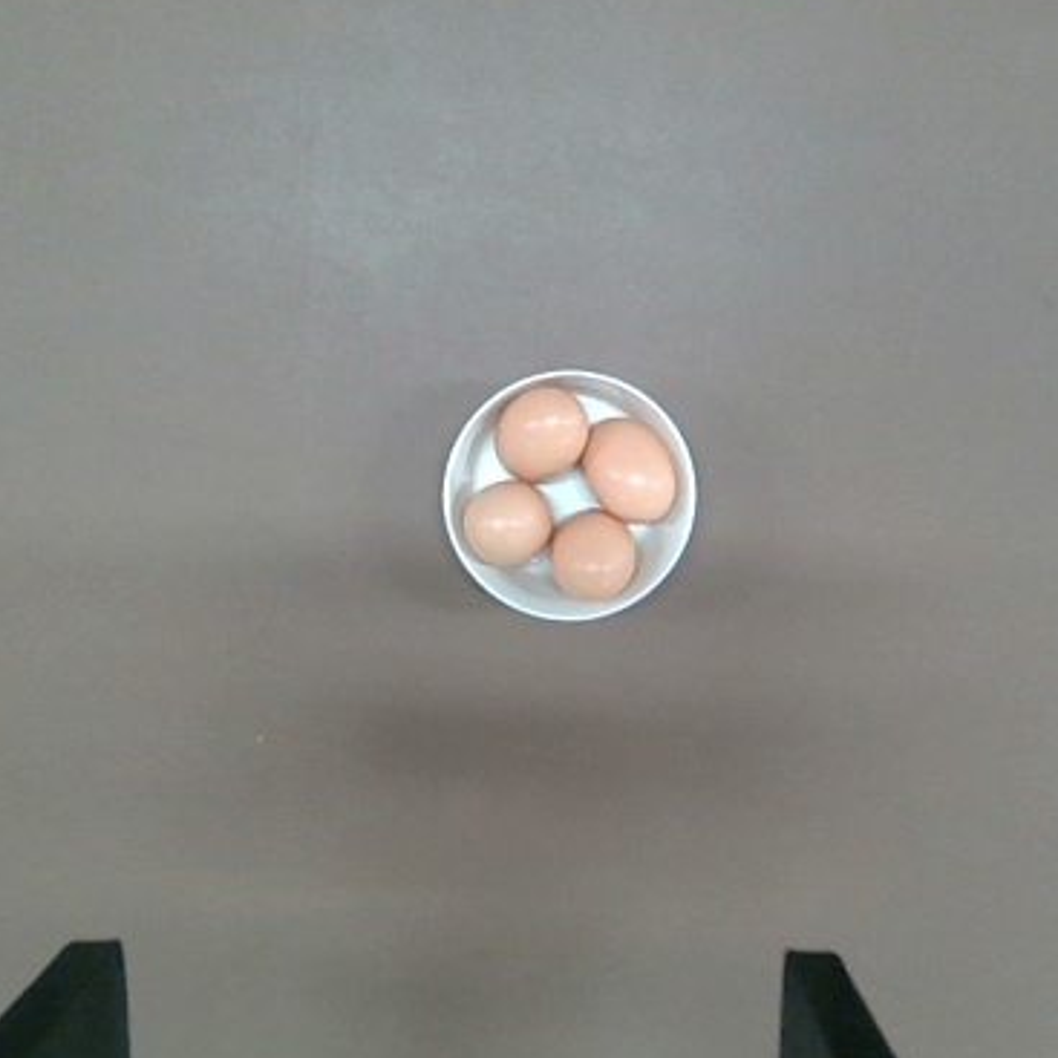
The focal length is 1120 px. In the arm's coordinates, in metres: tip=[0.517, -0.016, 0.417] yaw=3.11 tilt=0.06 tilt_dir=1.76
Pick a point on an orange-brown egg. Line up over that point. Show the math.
Orange-brown egg: pixel (592, 549)
Where the gripper would land: (496, 554)
Offset right in the image ≈ 0.046 m
Offset up in the image ≈ 0.001 m
Image right, in the arm's axes = (cos(yaw), sin(yaw)) = (cos(3.11), sin(3.11)) = (-1.000, 0.032)
Image up, in the arm's axes = (-sin(yaw), cos(yaw)) = (-0.032, -1.000)
Move = offset right × image right + offset up × image up = 0.046 × (-1.000, 0.032) + 0.001 × (-0.032, -1.000) = (-0.046, 0.000) m
Goal = tip + move = (0.517, -0.016) + (-0.046, 0.000) = (0.471, -0.016) m
Distance to move = √((-0.046)² + 0.000²) = 0.046 m
Lined up before the move (within 0.02 m)? 0.046 ≥ 0.02, so no
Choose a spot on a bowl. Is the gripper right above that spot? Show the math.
Bowl: pixel (526, 589)
Where the gripper would land: (496, 554)
Offset right in the image ≈ 0.014 m
Offset up in the image ≈ -0.021 m
Image right, in the arm's axes = (cos(yaw), sin(yaw)) = (cos(3.11), sin(3.11)) = (-1.000, 0.032)
Image up, in the arm's axes = (-sin(yaw), cos(yaw)) = (-0.032, -1.000)
Move = offset right × image right + offset up × image up = 0.014 × (-1.000, 0.032) + (-0.021) × (-0.032, -1.000) = (-0.013, 0.021) m
Goal = tip + move = (0.517, -0.016) + (-0.013, 0.021) = (0.504, 0.005) m
Distance to move = √((-0.013)² + 0.021²) = 0.025 m
Lined up (within 0.02 m)? 0.025 ≥ 0.02, so no
